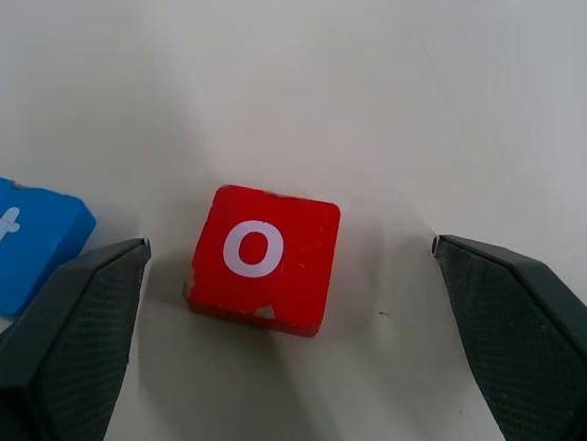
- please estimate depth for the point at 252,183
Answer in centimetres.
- It's roughly 11.8 cm from the lens.
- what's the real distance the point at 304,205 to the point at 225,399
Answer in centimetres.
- About 4.7 cm.
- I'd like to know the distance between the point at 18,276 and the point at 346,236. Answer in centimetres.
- Somewhere around 8.0 cm.
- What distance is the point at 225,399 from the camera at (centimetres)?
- Maybe 9.2 cm.
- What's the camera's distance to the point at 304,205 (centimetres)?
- Roughly 10.2 cm from the viewpoint.
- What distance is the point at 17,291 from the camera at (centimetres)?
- The depth is 9.1 cm.
